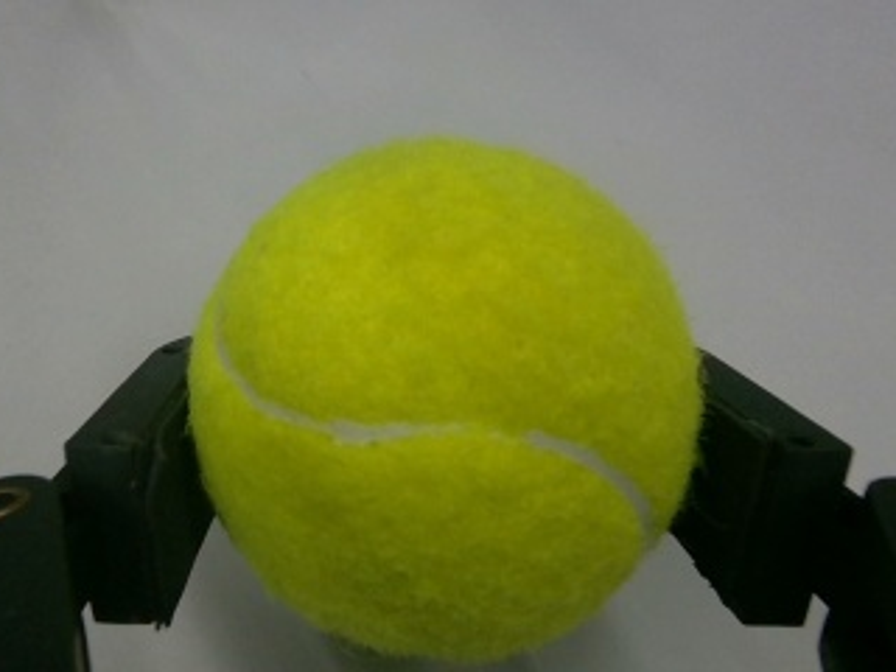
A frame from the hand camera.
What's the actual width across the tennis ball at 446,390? 54 mm
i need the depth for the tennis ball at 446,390 56 mm
